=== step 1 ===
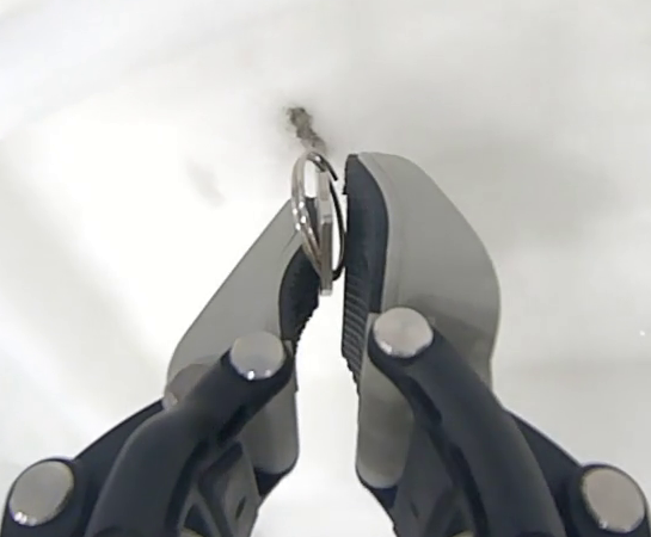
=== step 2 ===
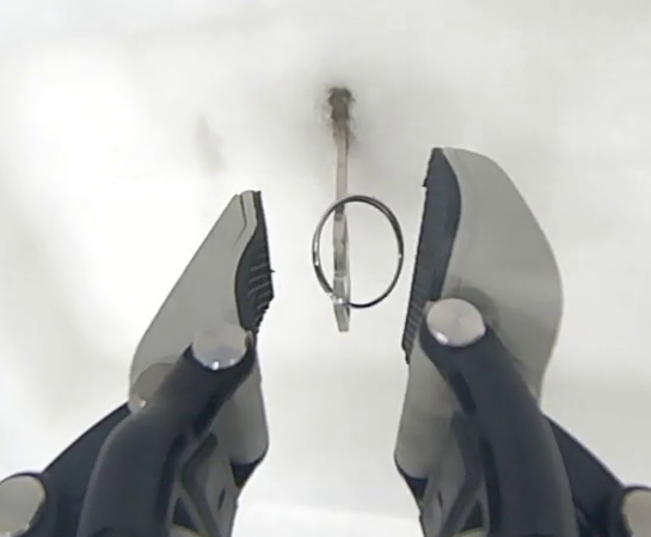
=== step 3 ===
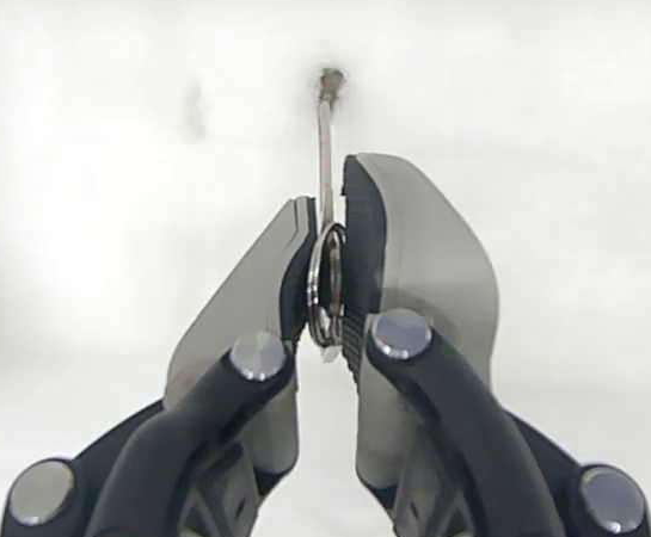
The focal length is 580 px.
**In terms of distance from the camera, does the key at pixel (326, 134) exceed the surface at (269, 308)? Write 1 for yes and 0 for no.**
1

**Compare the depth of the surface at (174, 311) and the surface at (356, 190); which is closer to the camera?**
the surface at (356, 190)

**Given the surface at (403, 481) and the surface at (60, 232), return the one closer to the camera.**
the surface at (403, 481)

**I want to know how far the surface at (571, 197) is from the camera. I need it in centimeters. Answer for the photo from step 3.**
approx. 15.6 cm

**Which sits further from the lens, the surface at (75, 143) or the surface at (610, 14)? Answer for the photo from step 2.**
the surface at (75, 143)

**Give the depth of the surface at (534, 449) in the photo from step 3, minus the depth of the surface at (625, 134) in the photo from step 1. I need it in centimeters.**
-4.4 cm

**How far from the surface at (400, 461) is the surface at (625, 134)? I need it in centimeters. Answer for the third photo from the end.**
approx. 8.9 cm

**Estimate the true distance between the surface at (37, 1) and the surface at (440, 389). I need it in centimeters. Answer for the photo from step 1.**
approx. 17.2 cm

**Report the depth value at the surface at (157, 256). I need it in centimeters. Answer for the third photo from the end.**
approx. 22.1 cm

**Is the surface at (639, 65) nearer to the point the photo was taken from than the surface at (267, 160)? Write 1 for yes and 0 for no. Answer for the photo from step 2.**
1

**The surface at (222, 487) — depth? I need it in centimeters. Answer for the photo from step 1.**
approx. 8.1 cm

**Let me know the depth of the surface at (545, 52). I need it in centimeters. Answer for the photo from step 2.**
approx. 11.8 cm

